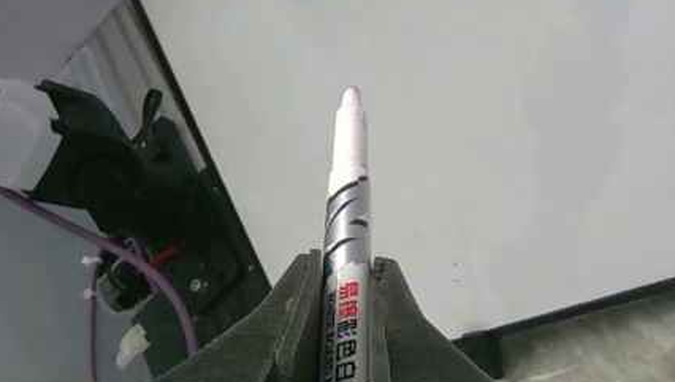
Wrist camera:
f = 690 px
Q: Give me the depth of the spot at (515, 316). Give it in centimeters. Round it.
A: 38 centimeters
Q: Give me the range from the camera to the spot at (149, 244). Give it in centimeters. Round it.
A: 56 centimeters
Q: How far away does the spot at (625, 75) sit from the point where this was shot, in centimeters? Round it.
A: 32 centimeters
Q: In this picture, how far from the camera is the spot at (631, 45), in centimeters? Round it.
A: 32 centimeters
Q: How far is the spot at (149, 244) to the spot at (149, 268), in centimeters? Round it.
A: 2 centimeters
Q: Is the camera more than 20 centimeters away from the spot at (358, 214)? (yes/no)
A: no
